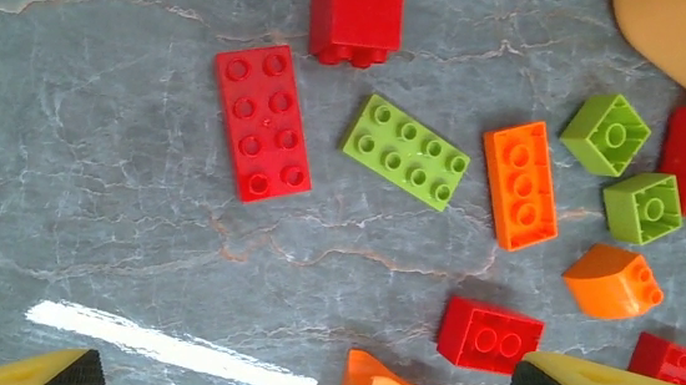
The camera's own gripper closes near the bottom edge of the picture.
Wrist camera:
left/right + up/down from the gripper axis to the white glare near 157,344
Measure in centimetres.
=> 6.9 cm to the left; 9.0 cm down
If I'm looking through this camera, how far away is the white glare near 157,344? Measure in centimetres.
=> 22.6 cm
